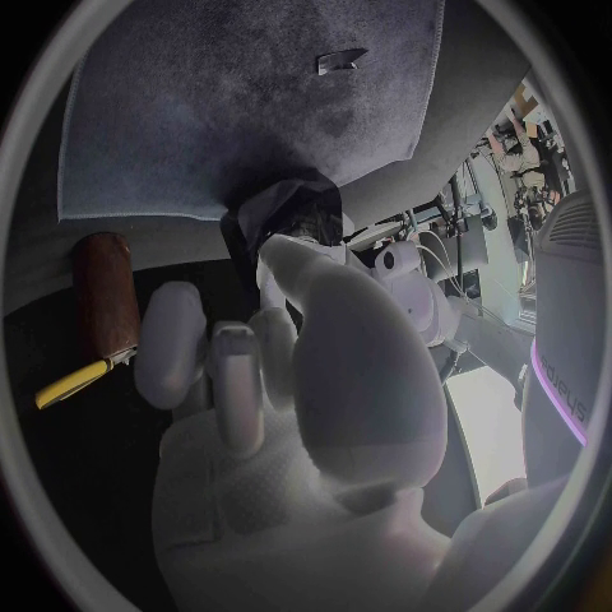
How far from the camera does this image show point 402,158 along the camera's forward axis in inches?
8.17

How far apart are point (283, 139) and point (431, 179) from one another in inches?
15.54

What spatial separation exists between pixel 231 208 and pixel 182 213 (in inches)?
2.62

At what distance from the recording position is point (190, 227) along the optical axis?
209 mm

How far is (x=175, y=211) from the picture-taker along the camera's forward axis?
0.520 feet

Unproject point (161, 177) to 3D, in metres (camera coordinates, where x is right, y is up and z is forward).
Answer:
(-0.129, 0.093, 0.109)

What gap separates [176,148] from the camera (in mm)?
94

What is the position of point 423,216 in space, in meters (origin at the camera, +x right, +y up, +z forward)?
(0.908, 0.528, 1.017)

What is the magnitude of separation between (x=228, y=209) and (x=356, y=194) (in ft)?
0.82

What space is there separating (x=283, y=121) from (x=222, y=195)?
0.342 ft

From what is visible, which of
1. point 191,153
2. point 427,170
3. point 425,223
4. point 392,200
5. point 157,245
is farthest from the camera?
point 425,223

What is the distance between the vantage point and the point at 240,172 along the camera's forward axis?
0.517ft

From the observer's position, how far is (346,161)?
0.20m

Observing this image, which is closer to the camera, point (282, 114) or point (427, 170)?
point (282, 114)

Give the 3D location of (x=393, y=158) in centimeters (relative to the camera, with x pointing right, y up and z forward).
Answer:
(14.2, 18.2, 20.7)

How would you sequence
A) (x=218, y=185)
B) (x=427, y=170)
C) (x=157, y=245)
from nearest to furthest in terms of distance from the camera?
(x=218, y=185) < (x=157, y=245) < (x=427, y=170)

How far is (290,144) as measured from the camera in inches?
5.71

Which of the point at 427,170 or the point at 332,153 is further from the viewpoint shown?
the point at 427,170

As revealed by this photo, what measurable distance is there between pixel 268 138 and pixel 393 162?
0.708 ft

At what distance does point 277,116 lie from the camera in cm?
11.0

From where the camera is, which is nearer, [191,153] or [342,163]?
[191,153]

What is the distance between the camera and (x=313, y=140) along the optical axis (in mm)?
148
